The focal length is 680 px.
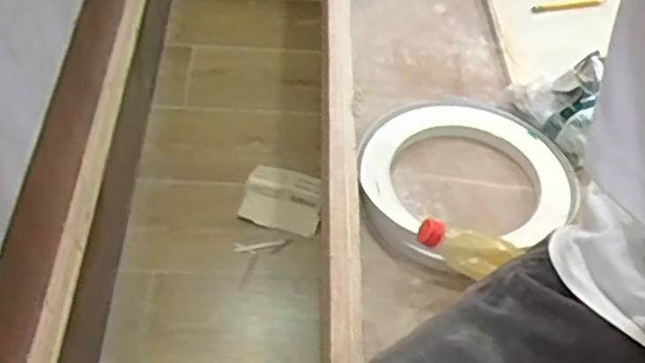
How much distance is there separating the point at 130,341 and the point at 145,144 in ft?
1.291

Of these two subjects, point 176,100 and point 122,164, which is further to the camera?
point 176,100

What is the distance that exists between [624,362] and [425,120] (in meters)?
0.574

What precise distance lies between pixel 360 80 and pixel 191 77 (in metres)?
0.596

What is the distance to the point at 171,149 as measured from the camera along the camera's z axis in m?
1.325

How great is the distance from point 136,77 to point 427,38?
0.602 metres

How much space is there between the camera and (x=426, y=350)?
1.509 ft

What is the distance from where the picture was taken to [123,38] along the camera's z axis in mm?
1374

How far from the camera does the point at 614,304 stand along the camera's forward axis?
41.8 cm

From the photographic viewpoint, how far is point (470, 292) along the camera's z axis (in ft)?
1.609

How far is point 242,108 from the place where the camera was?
145.7 centimetres

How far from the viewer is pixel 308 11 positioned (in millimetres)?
1714

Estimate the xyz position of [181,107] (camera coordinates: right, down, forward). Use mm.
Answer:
(-296, -156, 1425)

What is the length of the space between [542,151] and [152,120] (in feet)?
2.578

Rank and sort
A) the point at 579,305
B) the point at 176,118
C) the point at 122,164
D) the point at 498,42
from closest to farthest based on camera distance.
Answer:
the point at 579,305 < the point at 498,42 < the point at 122,164 < the point at 176,118

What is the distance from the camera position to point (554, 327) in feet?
1.402

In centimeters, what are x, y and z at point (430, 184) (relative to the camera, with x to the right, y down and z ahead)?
(14.2, 0.4, 89.4)

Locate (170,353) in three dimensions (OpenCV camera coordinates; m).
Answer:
(-0.246, 0.278, 1.101)

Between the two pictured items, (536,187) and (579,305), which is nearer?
(579,305)

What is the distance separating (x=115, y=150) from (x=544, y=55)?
750 millimetres

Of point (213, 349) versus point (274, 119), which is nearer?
point (213, 349)

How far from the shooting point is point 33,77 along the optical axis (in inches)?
33.01

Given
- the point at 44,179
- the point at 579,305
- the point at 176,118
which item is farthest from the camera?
the point at 176,118
